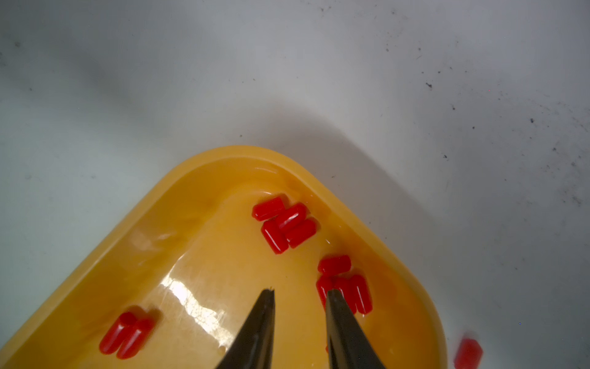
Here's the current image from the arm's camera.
Input: If the hand keeps moving straight where it points, how far until the fingertips are level with the shallow yellow-orange plastic tray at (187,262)? A rough figure will do.
Output: 47 mm
Input: Horizontal alignment with the shallow yellow-orange plastic tray requires moving which way, left or right?
Output: left
